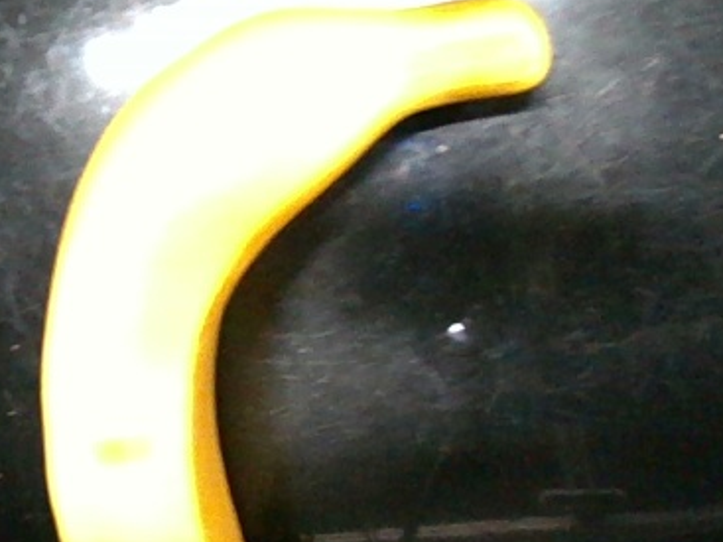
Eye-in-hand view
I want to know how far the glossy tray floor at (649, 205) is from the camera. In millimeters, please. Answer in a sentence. Seen from the camera, the glossy tray floor at (649, 205) lies at a depth of 166 millimeters.
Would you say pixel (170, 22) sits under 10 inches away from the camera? yes
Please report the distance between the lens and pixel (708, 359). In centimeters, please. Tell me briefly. In camera coordinates, pixel (708, 359) has a depth of 17.1 centimeters.
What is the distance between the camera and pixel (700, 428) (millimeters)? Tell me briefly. The z-distance from the camera to pixel (700, 428) is 174 millimeters.
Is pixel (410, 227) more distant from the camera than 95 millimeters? yes
